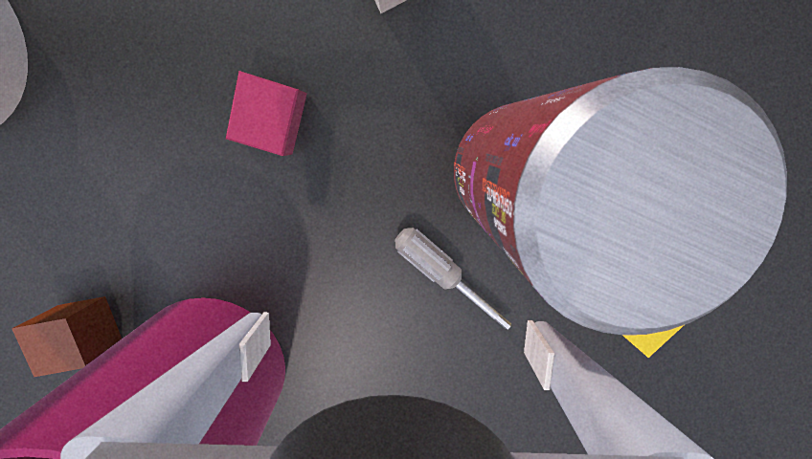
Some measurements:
With the gripper as reference, the block at (x=265, y=115) sits to the left.
In the end effector's own frame, reaching the screwdriver takes a move of 21 mm to the right, 9 mm up and 53 mm forward.
My fingers reach the can once I move 54 mm to the right, 63 mm up and 54 mm back.
In end-effector coordinates, the vertical delta from the gripper's pointing axis to the block at (x=67, y=336) is 22 mm down.
The off-center distance of the block at (x=67, y=336) from the gripper centerline is 166 mm to the left.
Relative to where the gripper currently aims, the surface at (x=480, y=344) lies 47 mm to the right and 44 mm down.
Of the surface at (x=510, y=405) and the surface at (x=37, y=114), the fingertips are closer to the surface at (x=510, y=405).
